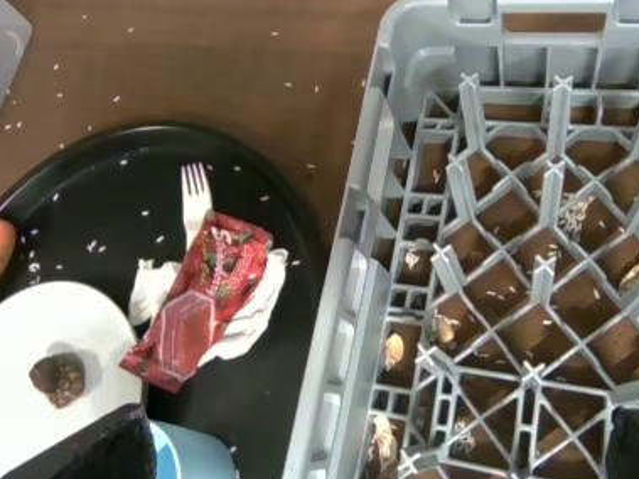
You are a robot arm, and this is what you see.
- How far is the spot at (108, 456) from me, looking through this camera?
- The depth is 8.3 centimetres.
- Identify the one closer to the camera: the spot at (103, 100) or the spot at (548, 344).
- Going with the spot at (548, 344).
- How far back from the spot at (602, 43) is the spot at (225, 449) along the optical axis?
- 5.8 centimetres, approximately.
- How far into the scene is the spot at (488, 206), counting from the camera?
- 37.0 centimetres from the camera.
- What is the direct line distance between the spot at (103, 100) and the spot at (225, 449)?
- Somewhere around 35.1 centimetres.
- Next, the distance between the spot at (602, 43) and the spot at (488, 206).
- 12.5 centimetres or so.
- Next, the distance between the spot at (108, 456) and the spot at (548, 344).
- roughly 30.4 centimetres
